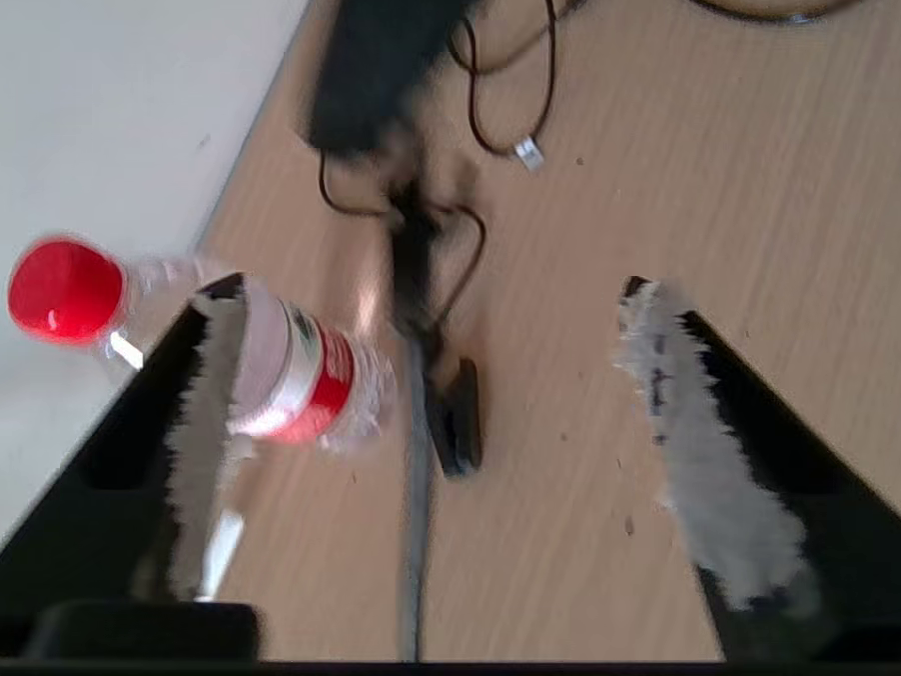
The red cap at column 66, row 279 measures 0.03m across.
The camera is separated from the red cap at column 66, row 279 by 0.19m.
